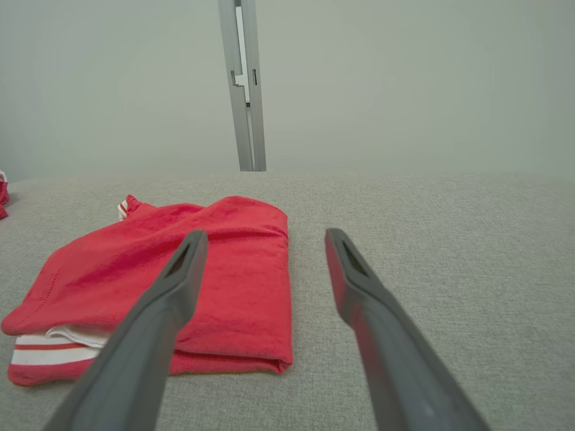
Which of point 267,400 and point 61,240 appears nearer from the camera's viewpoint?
point 267,400

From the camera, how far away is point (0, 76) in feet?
2.47

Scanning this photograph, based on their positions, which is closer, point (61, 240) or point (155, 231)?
point (155, 231)

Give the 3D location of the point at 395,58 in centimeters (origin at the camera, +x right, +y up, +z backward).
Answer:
(24.0, 34.9, -68.0)

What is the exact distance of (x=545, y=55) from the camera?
0.65 meters

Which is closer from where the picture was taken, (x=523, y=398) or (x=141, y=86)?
(x=523, y=398)

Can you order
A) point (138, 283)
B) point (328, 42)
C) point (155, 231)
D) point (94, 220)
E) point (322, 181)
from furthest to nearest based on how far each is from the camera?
point (328, 42), point (322, 181), point (94, 220), point (155, 231), point (138, 283)

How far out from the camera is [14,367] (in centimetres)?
18.3

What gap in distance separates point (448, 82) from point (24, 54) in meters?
1.09

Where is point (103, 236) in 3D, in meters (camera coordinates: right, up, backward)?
(-0.166, -0.019, -0.251)

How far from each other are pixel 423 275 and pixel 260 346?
0.534 feet

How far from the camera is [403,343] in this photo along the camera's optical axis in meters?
0.07

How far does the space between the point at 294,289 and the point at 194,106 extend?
2.179ft

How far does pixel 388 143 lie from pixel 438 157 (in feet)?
0.43

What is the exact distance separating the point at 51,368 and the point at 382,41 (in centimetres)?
77.7

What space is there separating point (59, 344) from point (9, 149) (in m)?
1.07

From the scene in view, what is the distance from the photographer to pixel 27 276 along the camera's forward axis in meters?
0.28

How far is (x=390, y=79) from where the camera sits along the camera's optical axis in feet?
2.30

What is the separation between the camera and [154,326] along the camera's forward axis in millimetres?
68

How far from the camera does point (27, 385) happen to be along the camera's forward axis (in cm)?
18.6

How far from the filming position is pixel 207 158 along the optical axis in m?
0.84

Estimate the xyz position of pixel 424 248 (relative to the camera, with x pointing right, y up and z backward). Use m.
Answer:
(0.135, -0.032, -0.308)

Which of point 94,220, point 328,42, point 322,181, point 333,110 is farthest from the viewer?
point 333,110
